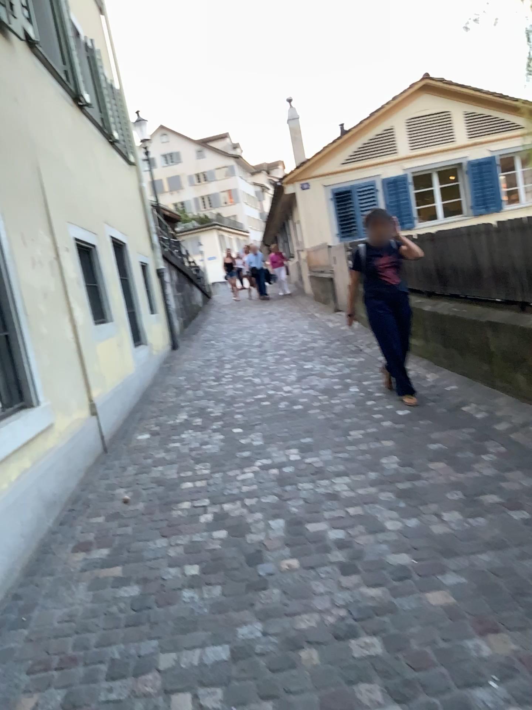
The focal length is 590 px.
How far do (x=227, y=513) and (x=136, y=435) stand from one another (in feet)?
6.33

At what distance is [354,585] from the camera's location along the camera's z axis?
7.78ft

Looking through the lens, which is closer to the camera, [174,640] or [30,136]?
[174,640]

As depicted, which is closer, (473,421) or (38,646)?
(38,646)

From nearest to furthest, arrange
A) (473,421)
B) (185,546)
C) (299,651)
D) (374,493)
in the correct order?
(299,651) < (185,546) < (374,493) < (473,421)

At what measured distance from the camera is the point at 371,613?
7.15 feet

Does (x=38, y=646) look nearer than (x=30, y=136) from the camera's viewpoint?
Yes

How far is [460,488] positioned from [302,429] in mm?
1568

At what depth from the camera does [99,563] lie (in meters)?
2.83

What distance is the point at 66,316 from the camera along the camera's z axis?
455 cm

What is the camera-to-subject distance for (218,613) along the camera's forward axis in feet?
7.59

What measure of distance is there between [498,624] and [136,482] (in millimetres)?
2430

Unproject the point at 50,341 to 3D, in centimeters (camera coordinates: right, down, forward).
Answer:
(-150, -4, 412)

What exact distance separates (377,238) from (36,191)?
2.62 metres

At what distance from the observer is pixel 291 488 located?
134 inches

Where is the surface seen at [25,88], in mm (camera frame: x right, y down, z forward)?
(-1813, -1952, 4477)

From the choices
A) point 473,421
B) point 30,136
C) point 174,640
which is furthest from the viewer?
point 30,136

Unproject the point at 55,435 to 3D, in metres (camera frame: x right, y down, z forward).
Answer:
(-1.35, 0.57, 3.82)

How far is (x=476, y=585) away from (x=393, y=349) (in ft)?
9.10

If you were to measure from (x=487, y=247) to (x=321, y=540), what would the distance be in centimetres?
275

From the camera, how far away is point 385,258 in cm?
480

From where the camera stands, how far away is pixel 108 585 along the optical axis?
2621mm

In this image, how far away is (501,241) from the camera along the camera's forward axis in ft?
14.1
